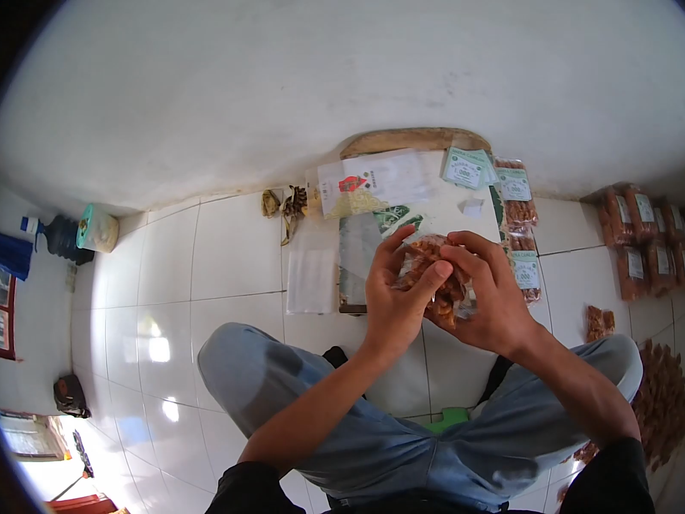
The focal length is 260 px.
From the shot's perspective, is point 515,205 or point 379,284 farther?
point 515,205

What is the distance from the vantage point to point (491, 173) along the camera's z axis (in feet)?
1.814

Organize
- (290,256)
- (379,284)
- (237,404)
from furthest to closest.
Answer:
(290,256) > (237,404) > (379,284)

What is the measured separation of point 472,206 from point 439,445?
20.14 inches

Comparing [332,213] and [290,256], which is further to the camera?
[290,256]

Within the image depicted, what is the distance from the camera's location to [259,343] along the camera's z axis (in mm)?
345

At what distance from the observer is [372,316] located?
0.898ft

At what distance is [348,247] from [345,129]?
291mm

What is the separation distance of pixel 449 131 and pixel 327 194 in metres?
0.333

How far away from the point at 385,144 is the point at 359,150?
0.067 metres

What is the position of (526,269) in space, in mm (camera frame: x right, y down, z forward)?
(459, 28, 540)

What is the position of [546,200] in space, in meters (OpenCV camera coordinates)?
(0.708, -0.211, 0.700)

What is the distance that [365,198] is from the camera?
0.595m

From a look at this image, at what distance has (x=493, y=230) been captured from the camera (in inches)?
20.56

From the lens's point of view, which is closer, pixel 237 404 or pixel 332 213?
pixel 237 404

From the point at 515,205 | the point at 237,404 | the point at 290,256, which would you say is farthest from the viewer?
the point at 290,256

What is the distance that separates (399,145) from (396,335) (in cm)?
51.1

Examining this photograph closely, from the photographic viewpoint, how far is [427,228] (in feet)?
1.843

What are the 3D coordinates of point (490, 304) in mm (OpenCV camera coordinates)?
(138, 44, 214)

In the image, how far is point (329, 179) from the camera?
2.063ft

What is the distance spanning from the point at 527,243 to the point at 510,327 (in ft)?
1.594

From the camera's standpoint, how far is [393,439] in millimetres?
365

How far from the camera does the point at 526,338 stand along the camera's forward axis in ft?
0.727
